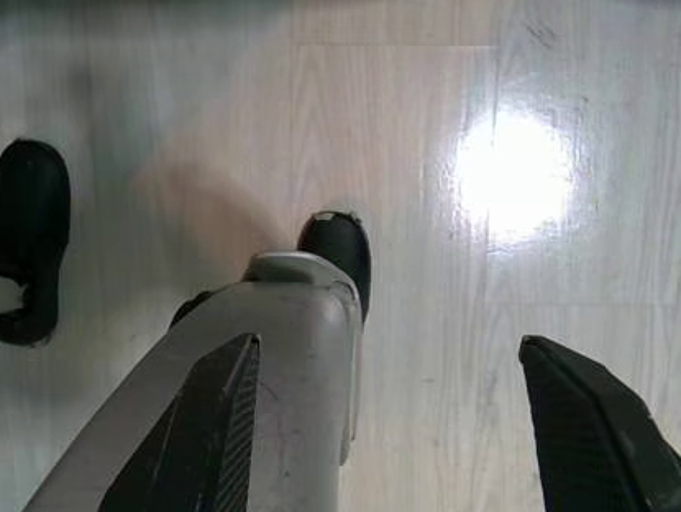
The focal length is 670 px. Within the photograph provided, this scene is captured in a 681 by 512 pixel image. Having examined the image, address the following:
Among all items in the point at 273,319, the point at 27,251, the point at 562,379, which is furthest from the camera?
the point at 27,251

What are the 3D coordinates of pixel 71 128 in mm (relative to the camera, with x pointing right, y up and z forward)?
(-250, 118, 607)

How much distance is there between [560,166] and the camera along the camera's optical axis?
617 millimetres

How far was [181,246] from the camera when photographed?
0.63 metres

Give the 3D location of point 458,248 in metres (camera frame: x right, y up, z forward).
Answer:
(0.110, 0.007, 0.629)

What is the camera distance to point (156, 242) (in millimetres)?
627

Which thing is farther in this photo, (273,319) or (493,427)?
(493,427)

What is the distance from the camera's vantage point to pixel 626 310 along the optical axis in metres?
0.64

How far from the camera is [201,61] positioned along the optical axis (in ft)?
1.96

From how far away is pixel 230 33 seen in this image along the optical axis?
593mm

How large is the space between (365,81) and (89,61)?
0.25 m

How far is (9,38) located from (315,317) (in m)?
0.50

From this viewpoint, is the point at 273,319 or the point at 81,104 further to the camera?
the point at 81,104

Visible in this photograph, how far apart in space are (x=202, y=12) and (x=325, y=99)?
0.13 meters

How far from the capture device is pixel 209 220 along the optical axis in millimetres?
623

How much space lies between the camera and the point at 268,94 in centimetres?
60.3

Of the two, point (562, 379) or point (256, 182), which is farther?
point (256, 182)

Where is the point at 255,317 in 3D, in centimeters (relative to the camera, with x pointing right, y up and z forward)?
(-3.2, -2.2, 24.0)

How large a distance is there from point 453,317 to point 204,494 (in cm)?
58.0

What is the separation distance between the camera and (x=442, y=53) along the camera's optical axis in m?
0.60

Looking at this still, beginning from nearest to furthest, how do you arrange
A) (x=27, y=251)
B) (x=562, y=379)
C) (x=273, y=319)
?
(x=562, y=379)
(x=273, y=319)
(x=27, y=251)

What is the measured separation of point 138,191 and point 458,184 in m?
0.30

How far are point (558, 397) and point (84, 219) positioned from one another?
0.60 meters
